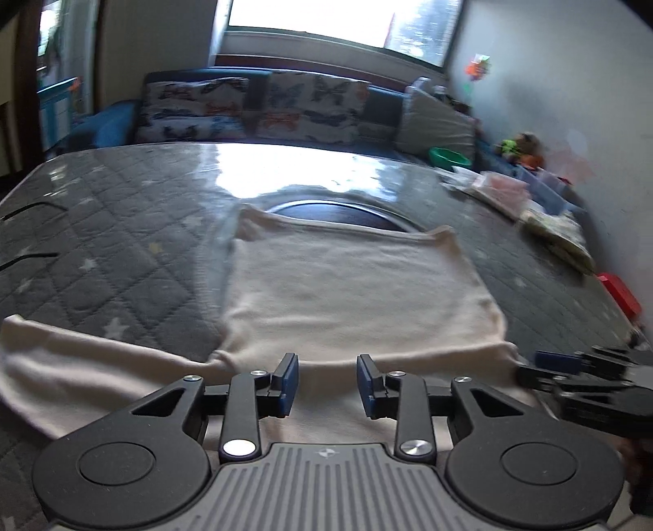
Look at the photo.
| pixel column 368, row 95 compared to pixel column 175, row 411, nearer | Pixel column 175, row 411. |
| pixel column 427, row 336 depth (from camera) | 27.0 centimeters. |
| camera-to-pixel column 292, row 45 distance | 182.8 centimeters. |
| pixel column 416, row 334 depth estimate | 27.0 centimeters. |
